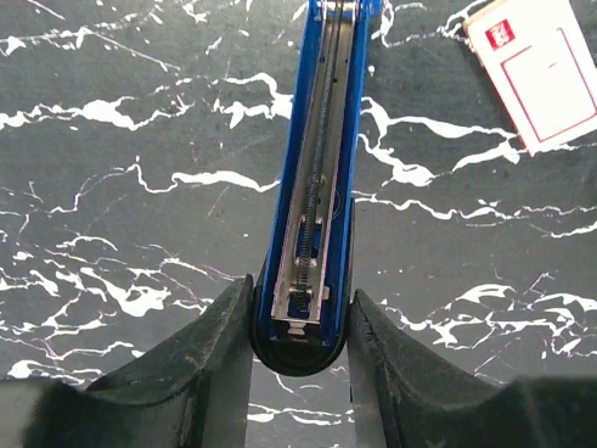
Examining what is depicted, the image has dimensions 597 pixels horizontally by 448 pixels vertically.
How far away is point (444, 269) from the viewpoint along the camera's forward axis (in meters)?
0.273

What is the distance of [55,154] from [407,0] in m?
0.202

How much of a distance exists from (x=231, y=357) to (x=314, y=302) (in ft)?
0.136

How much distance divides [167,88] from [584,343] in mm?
284

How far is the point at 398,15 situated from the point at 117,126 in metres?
0.152

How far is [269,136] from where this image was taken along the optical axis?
0.247 m

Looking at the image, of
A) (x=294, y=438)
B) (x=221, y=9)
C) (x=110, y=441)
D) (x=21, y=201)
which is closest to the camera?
(x=110, y=441)

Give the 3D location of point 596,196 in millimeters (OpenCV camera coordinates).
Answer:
(152, -14, 239)

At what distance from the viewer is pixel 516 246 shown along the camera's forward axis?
0.852ft

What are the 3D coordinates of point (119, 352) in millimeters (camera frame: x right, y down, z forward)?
(-129, 93, 344)

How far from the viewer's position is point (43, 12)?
0.230 metres

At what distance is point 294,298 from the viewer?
124 mm

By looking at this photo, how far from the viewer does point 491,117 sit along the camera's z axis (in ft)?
0.744

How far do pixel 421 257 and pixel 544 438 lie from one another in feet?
0.812

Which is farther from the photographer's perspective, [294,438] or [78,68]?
[294,438]

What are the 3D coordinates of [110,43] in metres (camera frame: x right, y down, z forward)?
(-0.091, -0.087, 0.233)

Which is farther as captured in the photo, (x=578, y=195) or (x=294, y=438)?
(x=294, y=438)

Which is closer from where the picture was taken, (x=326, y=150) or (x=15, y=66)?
(x=326, y=150)

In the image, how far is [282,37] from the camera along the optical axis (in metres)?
0.221

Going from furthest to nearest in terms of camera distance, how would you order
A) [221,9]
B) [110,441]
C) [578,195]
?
1. [578,195]
2. [221,9]
3. [110,441]

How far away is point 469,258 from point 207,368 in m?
0.218

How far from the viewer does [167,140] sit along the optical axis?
255 millimetres

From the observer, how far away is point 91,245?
0.976ft
